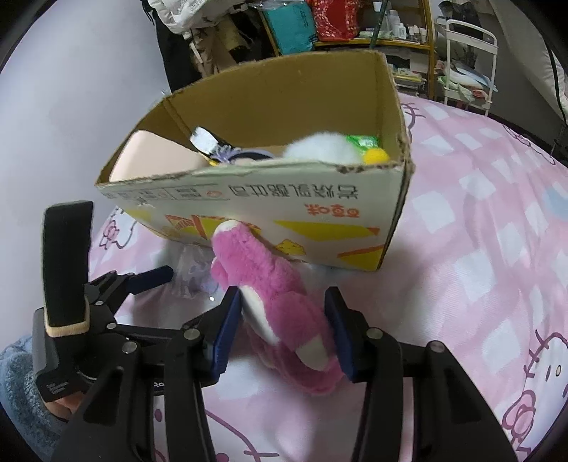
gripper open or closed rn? Partly open, around a plush item
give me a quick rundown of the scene A black gripper is at a pink and white plush item, just in front of an open box holding several things. The box sits on a pink and white patterned cloth. Shelves and a small white rack with assorted stuff are in the background.
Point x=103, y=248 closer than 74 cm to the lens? Yes
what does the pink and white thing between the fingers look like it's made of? Soft plush fabric
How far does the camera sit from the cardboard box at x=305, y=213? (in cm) 10.2
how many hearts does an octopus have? An octopus has three hearts.
